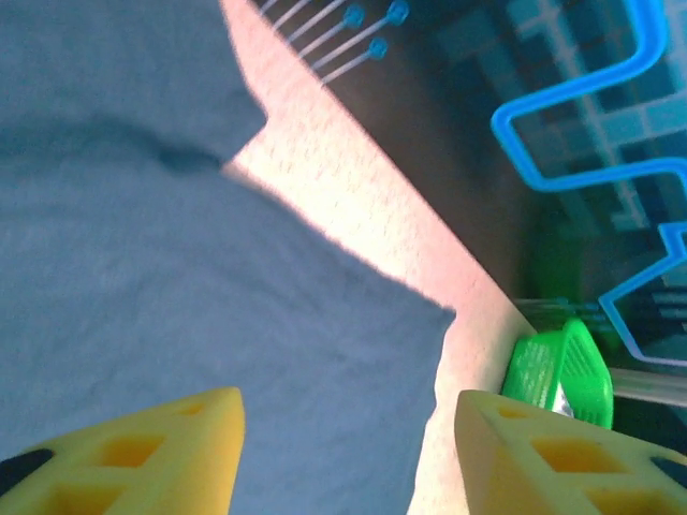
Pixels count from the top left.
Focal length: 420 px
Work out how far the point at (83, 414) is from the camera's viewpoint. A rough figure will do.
12 inches.

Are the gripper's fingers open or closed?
The gripper's fingers are open.

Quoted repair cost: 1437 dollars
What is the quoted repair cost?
The quoted repair cost is 1437 dollars.

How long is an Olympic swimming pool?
50 metres.

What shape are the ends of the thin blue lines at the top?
Small and round.

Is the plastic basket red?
No, it's green.

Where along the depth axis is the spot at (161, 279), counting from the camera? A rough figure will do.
Close to 13 inches.

